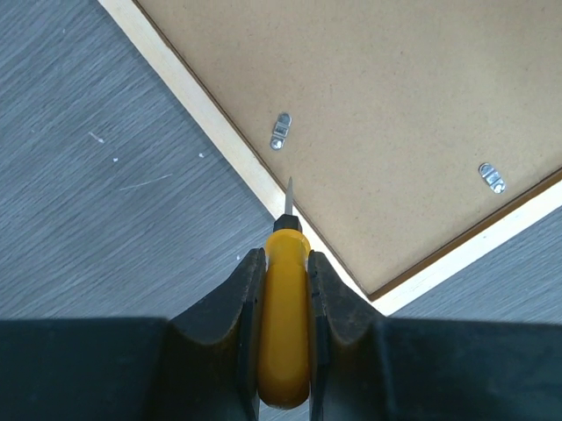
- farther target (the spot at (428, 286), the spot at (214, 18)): the spot at (428, 286)
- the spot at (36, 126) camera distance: 242 mm
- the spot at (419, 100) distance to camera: 227 mm
